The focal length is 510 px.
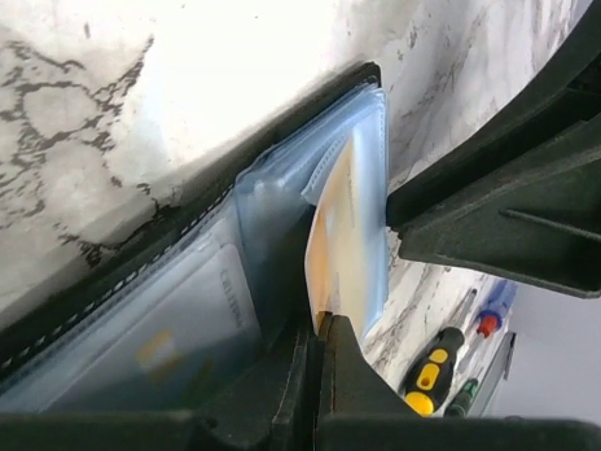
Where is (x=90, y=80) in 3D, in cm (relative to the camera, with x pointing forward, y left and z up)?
(9.3, 3.6, 2.5)

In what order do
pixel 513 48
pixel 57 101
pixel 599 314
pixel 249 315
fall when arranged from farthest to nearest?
pixel 599 314, pixel 513 48, pixel 249 315, pixel 57 101

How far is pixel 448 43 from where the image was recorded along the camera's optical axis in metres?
0.237

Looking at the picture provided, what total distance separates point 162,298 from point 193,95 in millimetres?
44

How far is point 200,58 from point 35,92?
1.46 inches

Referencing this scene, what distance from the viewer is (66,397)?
0.308 ft

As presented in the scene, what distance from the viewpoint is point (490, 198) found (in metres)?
0.160

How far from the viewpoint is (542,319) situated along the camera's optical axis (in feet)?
2.344

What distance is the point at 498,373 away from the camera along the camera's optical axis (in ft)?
2.420

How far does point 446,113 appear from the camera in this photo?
0.257 meters

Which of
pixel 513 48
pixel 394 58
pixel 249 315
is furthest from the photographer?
pixel 513 48

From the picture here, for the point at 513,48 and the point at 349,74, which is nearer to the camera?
the point at 349,74

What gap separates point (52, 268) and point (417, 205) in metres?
0.122

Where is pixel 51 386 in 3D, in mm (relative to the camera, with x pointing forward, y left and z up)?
(91, 44, -29)

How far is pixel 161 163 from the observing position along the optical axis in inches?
4.31

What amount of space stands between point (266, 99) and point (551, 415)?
82.6 cm

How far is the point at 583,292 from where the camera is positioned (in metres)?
0.176

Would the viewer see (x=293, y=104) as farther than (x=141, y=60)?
Yes

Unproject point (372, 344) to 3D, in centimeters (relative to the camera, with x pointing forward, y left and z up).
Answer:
(24.2, -3.5, -5.8)

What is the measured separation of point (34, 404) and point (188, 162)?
2.23 inches

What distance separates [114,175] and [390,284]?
0.168 m

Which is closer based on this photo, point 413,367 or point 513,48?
point 413,367

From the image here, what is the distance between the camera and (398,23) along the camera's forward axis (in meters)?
0.189
